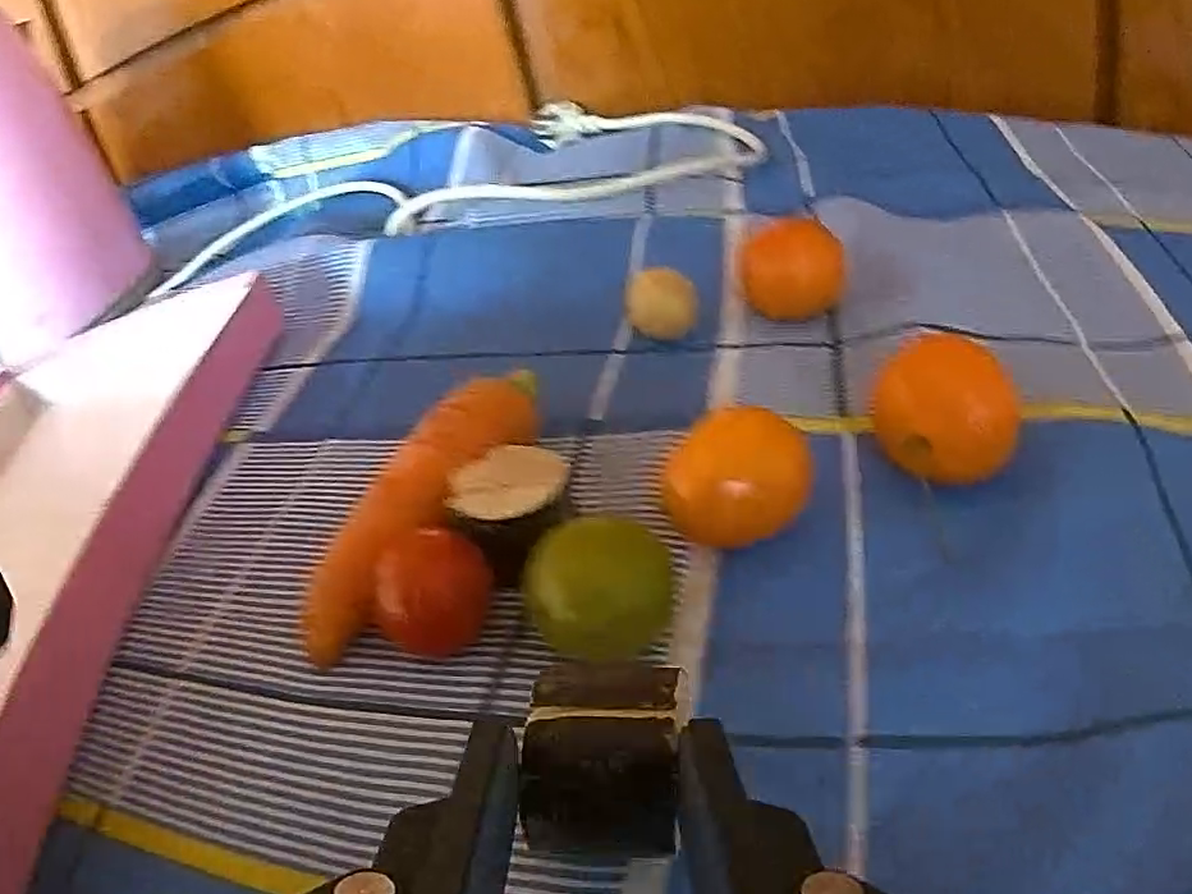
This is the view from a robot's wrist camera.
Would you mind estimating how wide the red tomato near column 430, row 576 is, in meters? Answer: Looks like 0.027 m.
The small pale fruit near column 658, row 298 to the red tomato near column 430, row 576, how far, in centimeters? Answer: Just about 14.2 cm.
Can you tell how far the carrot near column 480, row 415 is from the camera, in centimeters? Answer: Somewhere near 21.9 cm.
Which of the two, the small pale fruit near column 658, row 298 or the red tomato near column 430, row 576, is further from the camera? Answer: The small pale fruit.
